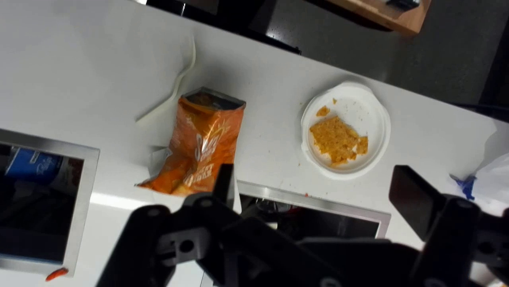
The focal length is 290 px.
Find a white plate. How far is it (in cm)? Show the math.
Location: (359, 110)
Endpoints: (308, 160), (380, 104)
Apparent size = sqrt((380 - 308)^2 + (160 - 104)^2) = 91 px
Actual size: about 14.6 cm
Distance from the camera = focal length * actual size / apparent size = 290 * 14.6 / 91 = 46.5 cm
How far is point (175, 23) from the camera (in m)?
0.398
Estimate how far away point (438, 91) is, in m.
1.400
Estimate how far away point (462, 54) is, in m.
1.395
